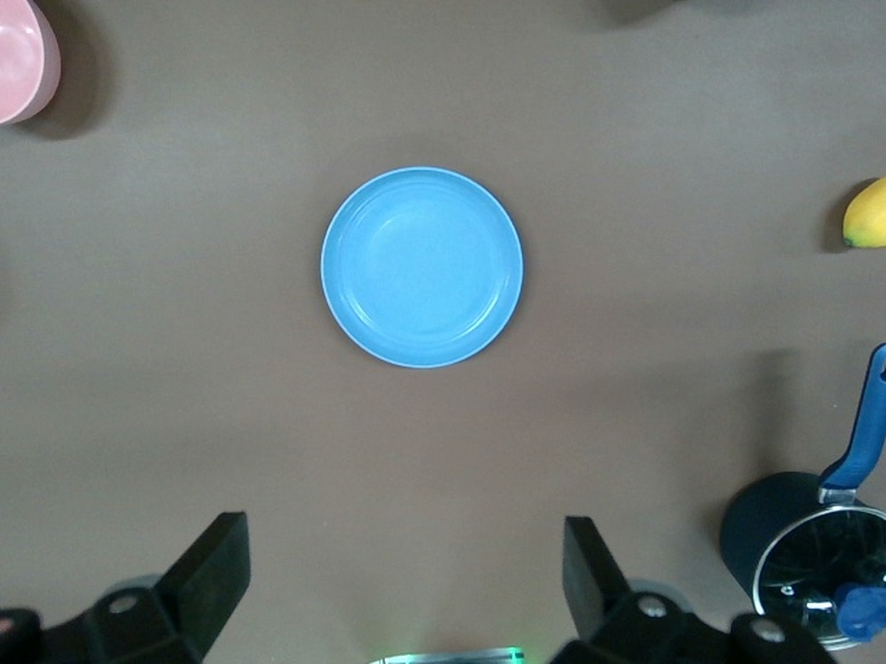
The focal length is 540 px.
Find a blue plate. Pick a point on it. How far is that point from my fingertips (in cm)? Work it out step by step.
Where the fingertips would meet: pixel (411, 529), depth: about 16.4 cm
Blue plate: pixel (422, 259), depth: about 54.6 cm
Forward = object depth - fingertip depth = 54.6 - 16.4 = 38.2 cm
Right of the fingertips: about -1.3 cm
Down from the fingertips: about -13.6 cm
Straight-line distance = sqrt(forward^2 + right^2 + down^2) = sqrt(38.2^2 + (-1.3)^2 + (-13.6)^2) = 40.6 cm
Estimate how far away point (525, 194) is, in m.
0.536
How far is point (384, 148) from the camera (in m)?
0.525
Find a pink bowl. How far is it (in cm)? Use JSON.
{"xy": [29, 47], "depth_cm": 49.6}
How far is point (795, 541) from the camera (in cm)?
56.8
